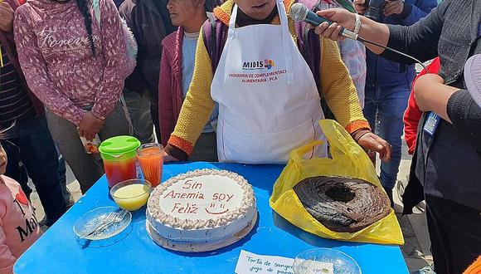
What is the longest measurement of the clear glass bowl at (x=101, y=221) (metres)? 0.15m
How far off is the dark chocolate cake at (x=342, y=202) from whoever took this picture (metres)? 1.36m
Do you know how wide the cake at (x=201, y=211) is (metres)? 0.27m
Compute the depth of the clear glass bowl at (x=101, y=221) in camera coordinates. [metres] 1.41m
